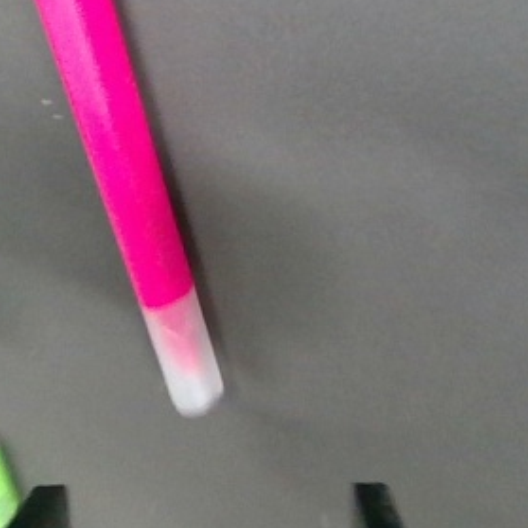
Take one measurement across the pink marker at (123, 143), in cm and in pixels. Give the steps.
Actual span ≈ 1.5 cm
Edges: (87, 156), (150, 135)
Span in the image = sqrt((150 - 87)^2 + (156 - 135)^2) = 66 px
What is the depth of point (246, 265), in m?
0.190
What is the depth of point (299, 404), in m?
0.213
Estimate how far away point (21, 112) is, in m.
0.179
